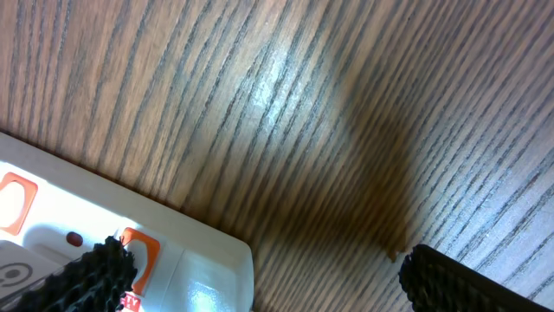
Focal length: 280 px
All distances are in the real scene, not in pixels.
straight-line distance pixel (395,141) to pixel (54,143):
0.143 m
pixel (37,215) depth value:
0.106 m
camera-nearest of pixel (452,245) and pixel (54,143):
pixel (452,245)
depth at pixel (204,48):
0.100 m
camera range to pixel (395,141):
0.095 m
direct distance pixel (37,215)–pixel (113,206):
0.029 m
